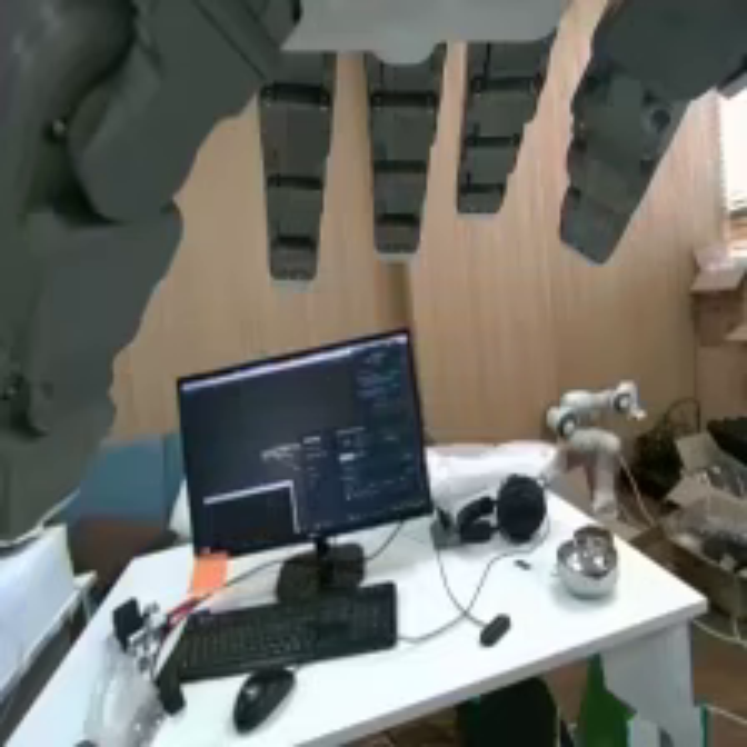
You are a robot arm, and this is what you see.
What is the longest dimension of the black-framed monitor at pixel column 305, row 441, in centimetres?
53.0 centimetres.
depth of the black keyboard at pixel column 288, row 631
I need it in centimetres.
85.9 centimetres.
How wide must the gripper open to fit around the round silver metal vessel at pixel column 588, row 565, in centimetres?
10.2 centimetres.
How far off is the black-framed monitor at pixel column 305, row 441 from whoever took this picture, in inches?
40.2 inches.
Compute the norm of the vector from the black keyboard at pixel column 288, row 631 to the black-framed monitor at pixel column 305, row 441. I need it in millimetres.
300 millimetres.
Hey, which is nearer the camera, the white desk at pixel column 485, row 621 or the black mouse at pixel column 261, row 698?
The black mouse.
